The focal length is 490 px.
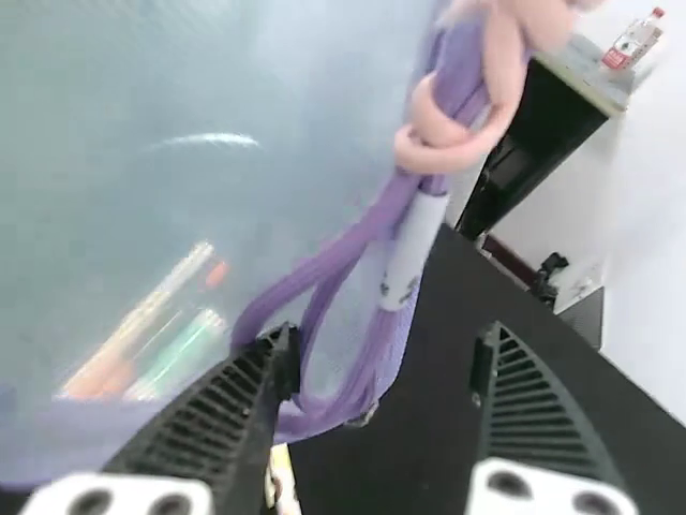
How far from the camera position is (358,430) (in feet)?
1.026

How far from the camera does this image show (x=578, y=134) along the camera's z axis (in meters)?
1.538

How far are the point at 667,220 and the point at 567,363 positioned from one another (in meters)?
1.154

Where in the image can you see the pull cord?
(456,145)

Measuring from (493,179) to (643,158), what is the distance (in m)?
0.524

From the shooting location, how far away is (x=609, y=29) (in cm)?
152.7

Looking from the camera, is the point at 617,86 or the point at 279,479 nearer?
the point at 279,479

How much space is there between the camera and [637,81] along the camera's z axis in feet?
4.691

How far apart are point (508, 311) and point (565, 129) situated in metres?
1.349

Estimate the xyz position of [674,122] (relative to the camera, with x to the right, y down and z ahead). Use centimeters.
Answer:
(97.1, -37.2, 138.7)

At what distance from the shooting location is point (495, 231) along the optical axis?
6.097 ft

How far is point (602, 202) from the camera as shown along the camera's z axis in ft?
5.172

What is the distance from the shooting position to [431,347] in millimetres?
389

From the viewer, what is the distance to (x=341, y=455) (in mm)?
297

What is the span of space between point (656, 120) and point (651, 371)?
83.7cm

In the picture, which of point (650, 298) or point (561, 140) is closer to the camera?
point (650, 298)

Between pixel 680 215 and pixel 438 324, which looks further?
pixel 680 215

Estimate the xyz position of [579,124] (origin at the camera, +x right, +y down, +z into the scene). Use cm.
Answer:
(77.2, -40.5, 154.3)
